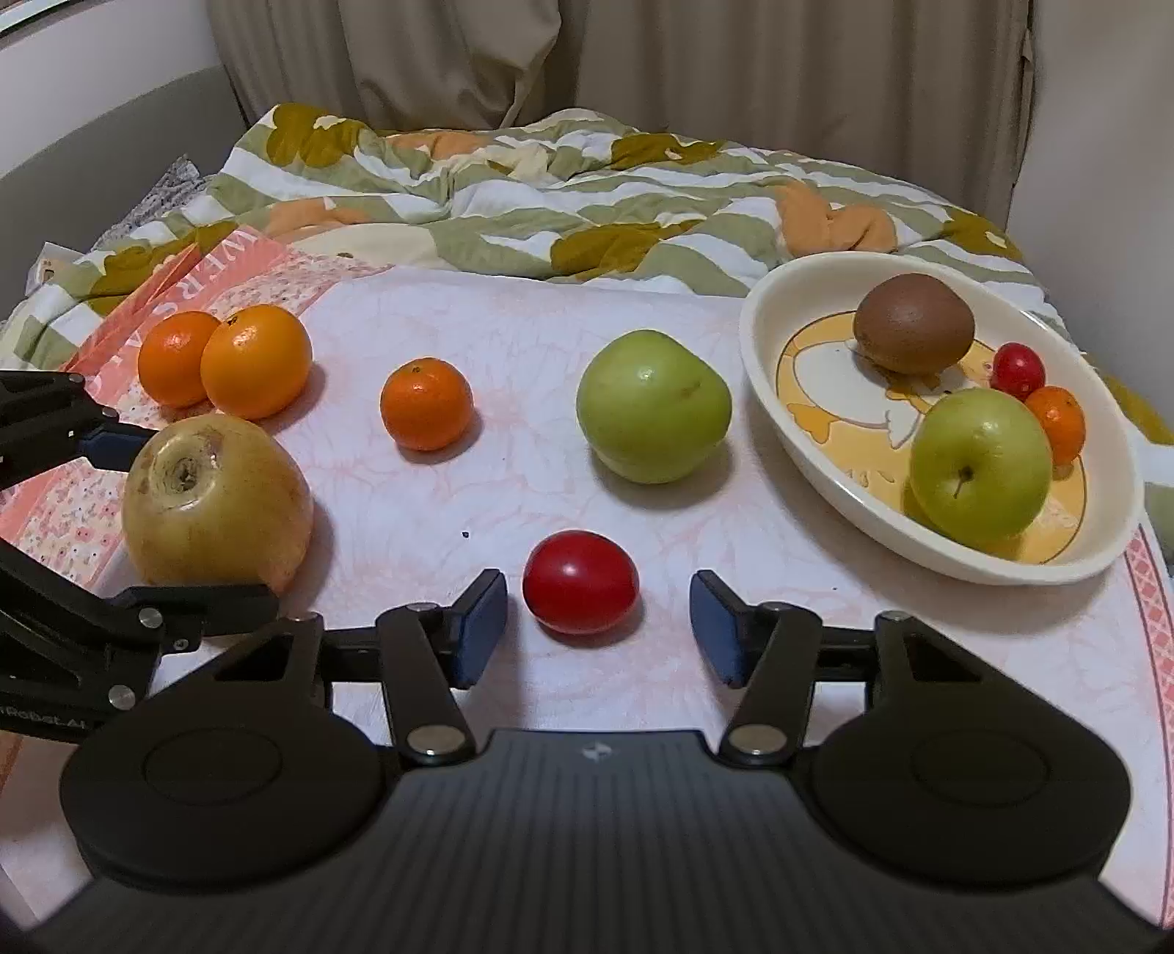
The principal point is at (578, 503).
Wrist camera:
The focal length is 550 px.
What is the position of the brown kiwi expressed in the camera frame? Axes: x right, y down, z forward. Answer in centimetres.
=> (14.2, -5.6, 20.9)
